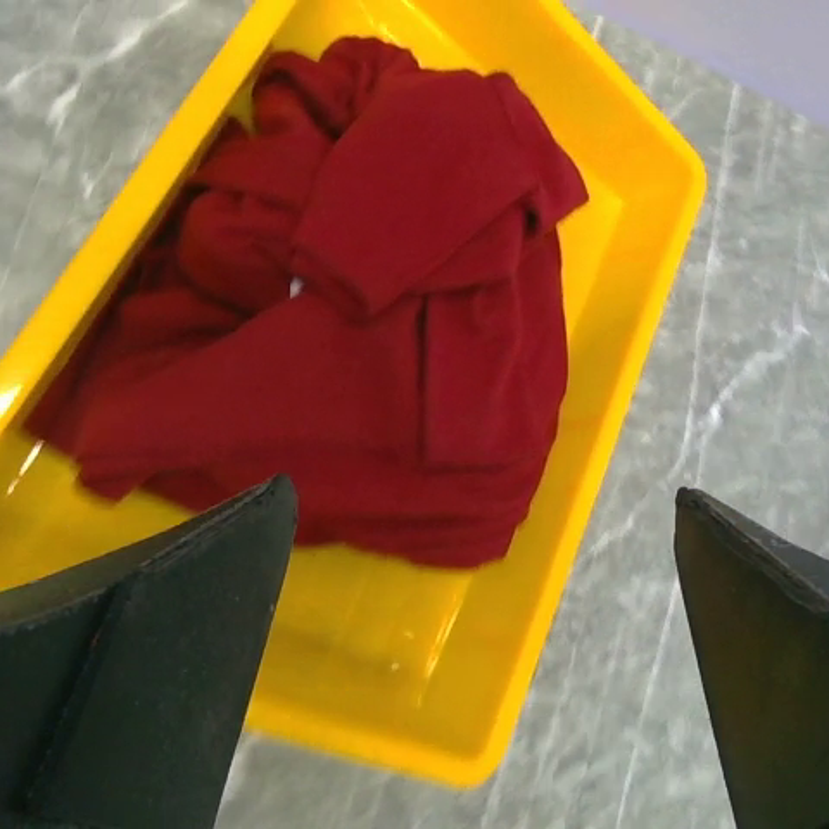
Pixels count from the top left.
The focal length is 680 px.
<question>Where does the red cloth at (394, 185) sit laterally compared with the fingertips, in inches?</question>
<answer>left: 1.7 in</answer>
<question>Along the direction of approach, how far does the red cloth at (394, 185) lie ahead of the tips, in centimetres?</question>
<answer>16.8 cm</answer>
